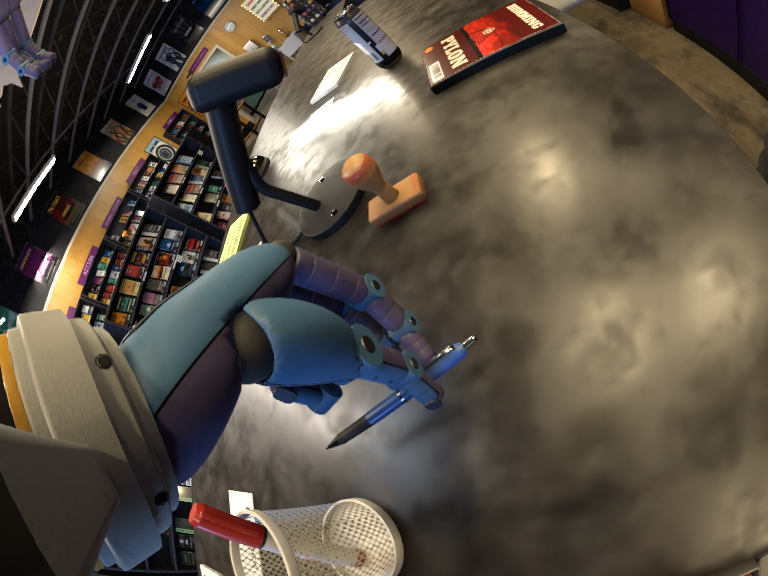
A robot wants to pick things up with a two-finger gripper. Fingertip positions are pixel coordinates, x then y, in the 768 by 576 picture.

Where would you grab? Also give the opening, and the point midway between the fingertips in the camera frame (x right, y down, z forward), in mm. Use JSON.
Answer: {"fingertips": [[352, 200], [395, 159]], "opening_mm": 55, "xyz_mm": [-10, -96, 267]}

